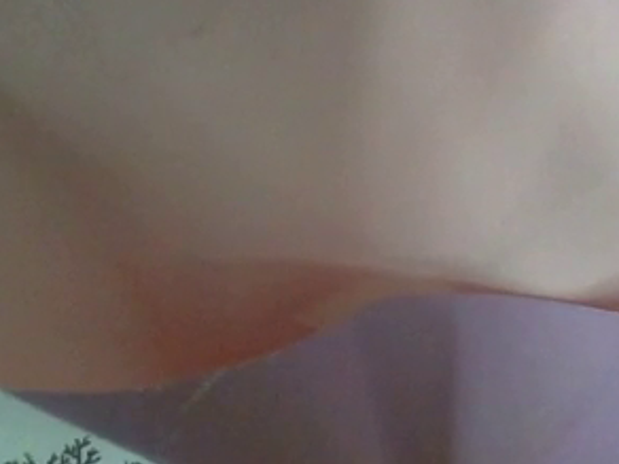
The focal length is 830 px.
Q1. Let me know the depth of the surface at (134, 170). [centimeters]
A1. Roughly 9.0 cm.

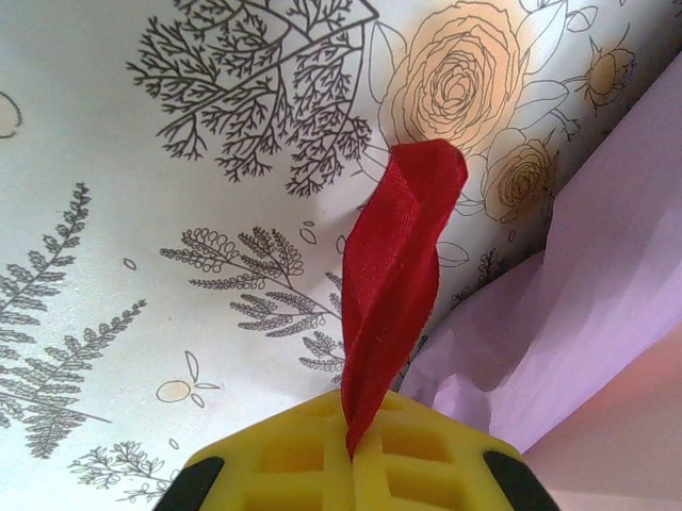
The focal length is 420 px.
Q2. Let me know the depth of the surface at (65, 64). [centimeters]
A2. Roughly 6.4 cm.

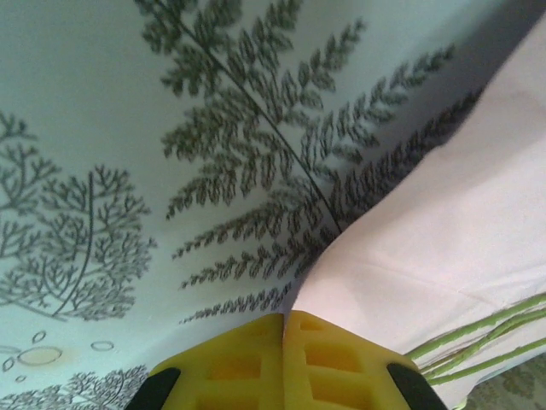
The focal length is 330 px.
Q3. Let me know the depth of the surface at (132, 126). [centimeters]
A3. Roughly 5.0 cm.

